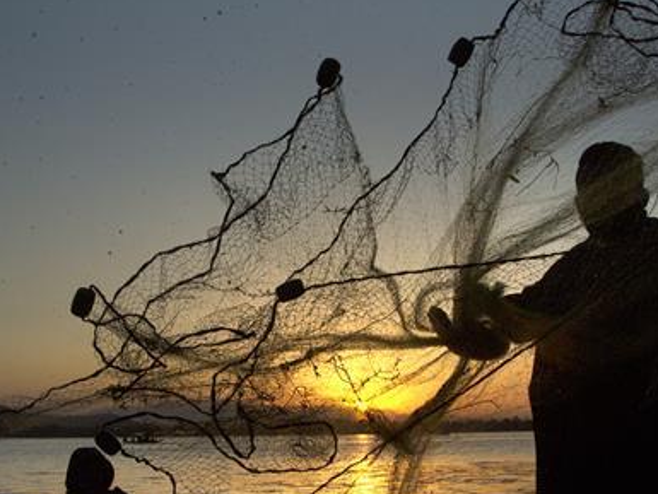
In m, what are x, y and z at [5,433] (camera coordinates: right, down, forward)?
(-1.85, 1.07, 6.08)

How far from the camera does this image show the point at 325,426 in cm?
477

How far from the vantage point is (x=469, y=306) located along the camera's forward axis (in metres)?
4.21

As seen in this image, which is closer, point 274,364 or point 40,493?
point 274,364

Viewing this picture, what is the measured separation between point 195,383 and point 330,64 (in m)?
1.59

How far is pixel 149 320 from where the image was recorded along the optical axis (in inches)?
193

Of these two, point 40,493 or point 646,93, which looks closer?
point 646,93

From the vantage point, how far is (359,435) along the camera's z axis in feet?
15.6

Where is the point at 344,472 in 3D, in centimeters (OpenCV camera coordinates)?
(7, 101, 468)

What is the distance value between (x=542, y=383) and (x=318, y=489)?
3.48 ft

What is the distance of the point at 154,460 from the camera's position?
587 cm

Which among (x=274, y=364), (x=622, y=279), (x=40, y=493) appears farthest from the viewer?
(x=40, y=493)

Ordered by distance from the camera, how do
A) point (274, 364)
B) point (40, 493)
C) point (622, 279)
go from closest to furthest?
point (622, 279) → point (274, 364) → point (40, 493)

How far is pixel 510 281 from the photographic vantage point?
4.26m

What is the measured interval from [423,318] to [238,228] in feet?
3.13

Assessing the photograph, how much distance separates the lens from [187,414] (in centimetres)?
496

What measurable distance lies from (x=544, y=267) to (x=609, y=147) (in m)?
0.54

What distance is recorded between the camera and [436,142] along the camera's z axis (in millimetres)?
4400

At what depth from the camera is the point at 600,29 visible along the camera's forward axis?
425 centimetres

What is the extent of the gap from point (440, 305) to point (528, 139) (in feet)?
2.52

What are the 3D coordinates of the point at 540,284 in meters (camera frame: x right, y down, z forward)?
(0.84, 0.15, 4.17)

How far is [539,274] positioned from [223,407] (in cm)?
158
